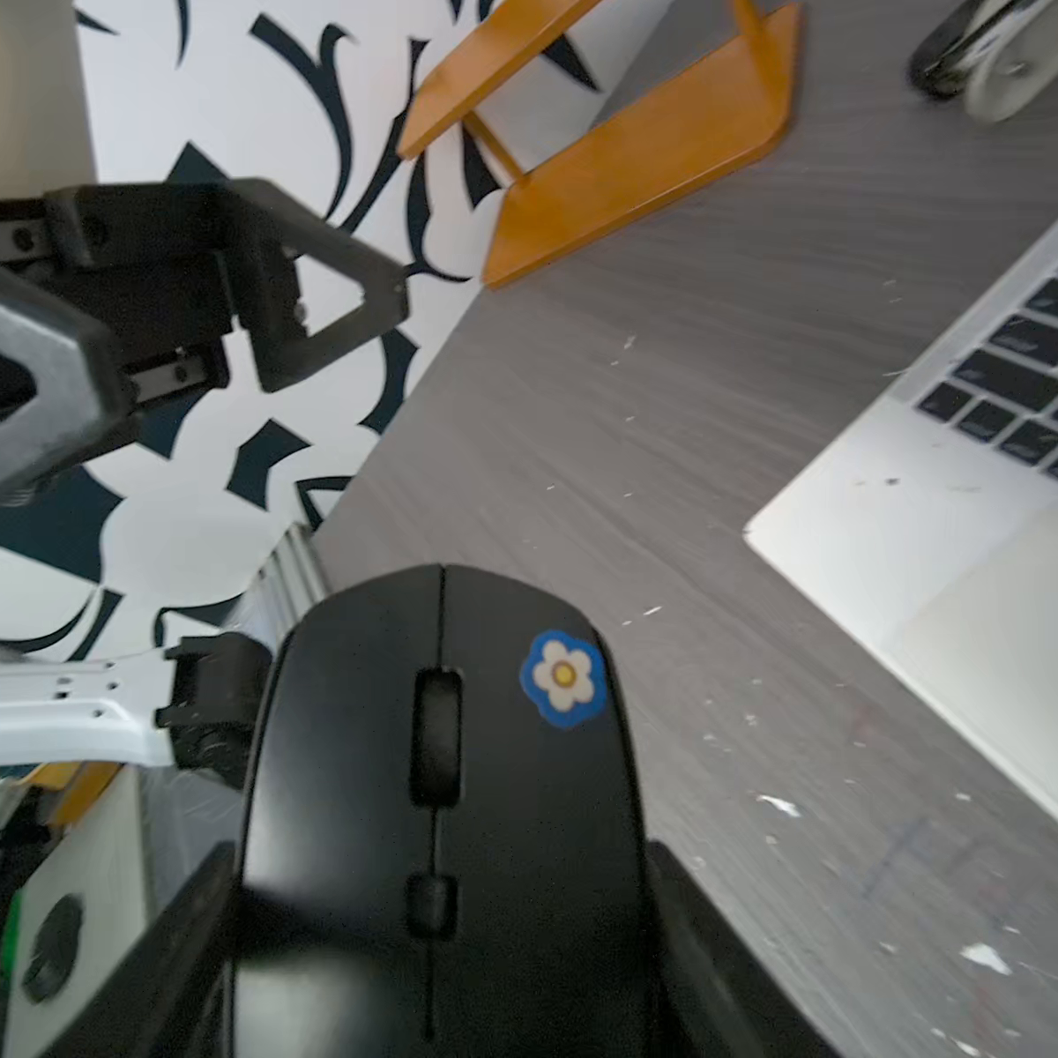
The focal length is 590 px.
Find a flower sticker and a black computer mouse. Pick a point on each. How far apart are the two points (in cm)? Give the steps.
Flower sticker: pixel (565, 685), depth: about 8.5 cm
Black computer mouse: pixel (448, 901), depth: about 7.5 cm
Difference across the image: about 2.8 cm
Depth difference = 8.5 - 7.5 = 1.0 cm
Distance = sqrt(difference across the image^2 + depth difference^2) = sqrt(2.8^2 + 1.0^2) = 3.0 cm
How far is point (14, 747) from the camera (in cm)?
39.0
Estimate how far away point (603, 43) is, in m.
0.607
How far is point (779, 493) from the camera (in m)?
0.319
